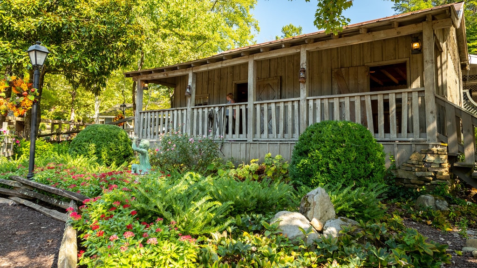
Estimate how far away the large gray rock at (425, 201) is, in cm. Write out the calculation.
Edge pixels: (415, 201), (435, 201)
True size: about 34.7 cm
Size in pixels = 435 - 415 = 20 px
Focal length: about 290 px
Depth = focal length * true size / size in pixels = 290 * 34.7 / 20 = 503.1 cm
